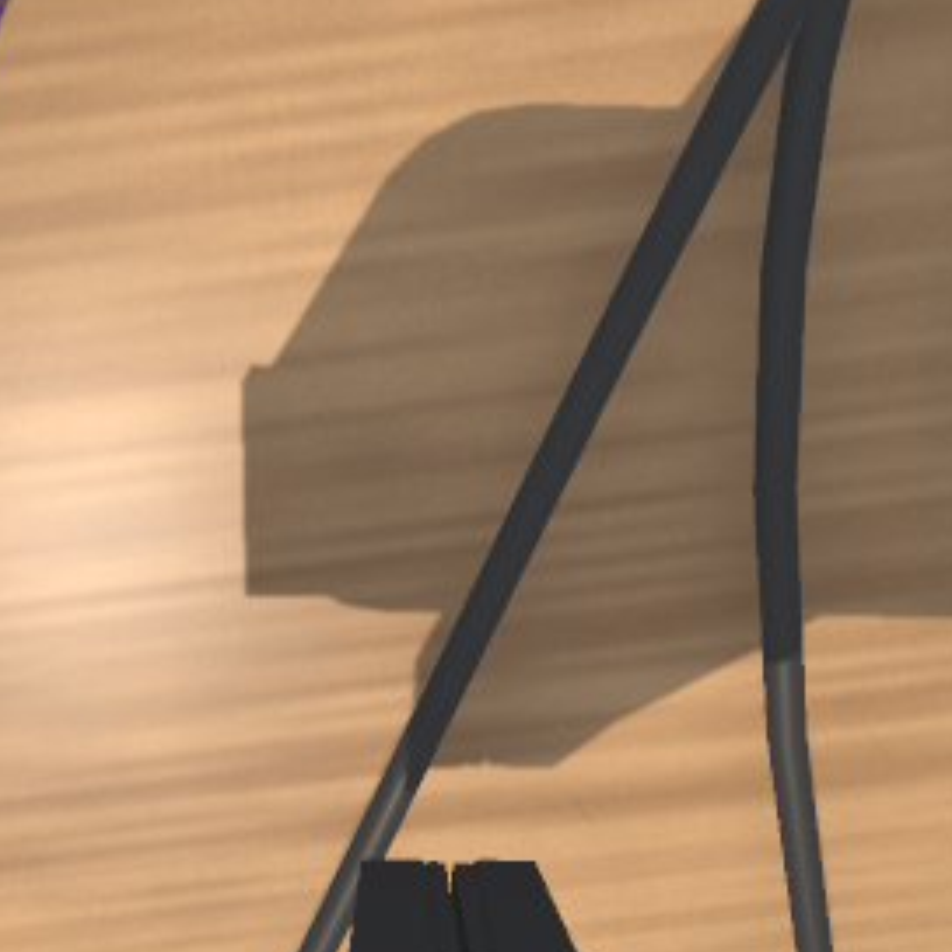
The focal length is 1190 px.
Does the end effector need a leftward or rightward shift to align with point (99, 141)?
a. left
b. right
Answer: a
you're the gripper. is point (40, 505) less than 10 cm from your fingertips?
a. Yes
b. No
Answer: a
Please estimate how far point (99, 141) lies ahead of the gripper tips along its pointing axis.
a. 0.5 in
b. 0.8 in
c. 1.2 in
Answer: c
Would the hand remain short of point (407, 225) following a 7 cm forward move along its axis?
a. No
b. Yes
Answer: a
